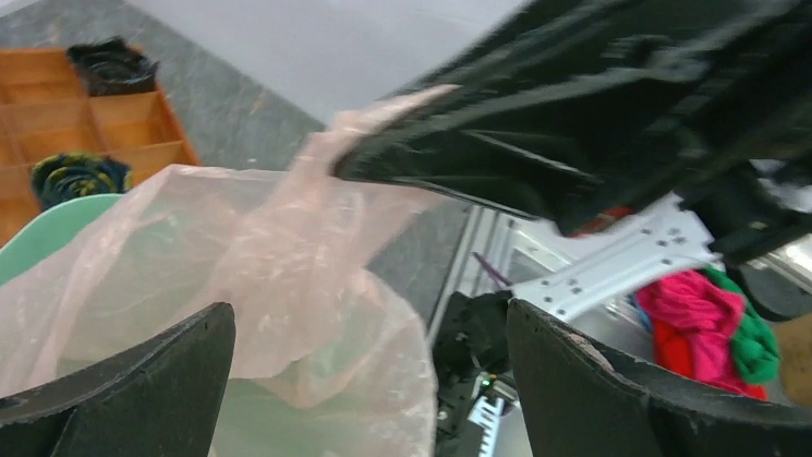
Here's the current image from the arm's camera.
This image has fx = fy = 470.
The side of the gripper that the trash bag at x=342, y=381 is on is the left.
The distance from the camera to the trash bag at x=342, y=381 comes out to 25 centimetres.
